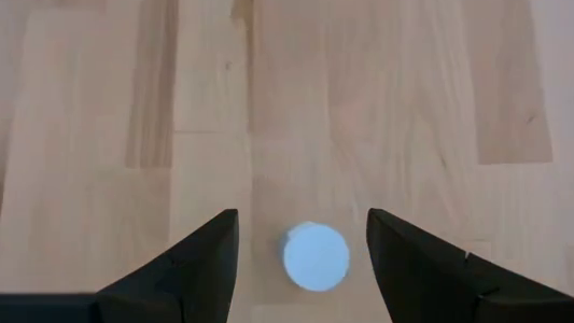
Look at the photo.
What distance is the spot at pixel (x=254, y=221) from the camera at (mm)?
roughly 199 millimetres
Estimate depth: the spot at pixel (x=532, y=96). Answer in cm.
roughly 23.2 centimetres
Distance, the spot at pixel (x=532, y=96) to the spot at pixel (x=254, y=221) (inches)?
roughly 7.7 inches
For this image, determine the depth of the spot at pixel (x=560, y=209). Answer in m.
roughly 0.220 metres
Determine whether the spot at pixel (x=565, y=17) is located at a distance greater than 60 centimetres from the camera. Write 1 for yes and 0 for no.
0
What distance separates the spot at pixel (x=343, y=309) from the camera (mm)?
roughly 196 millimetres
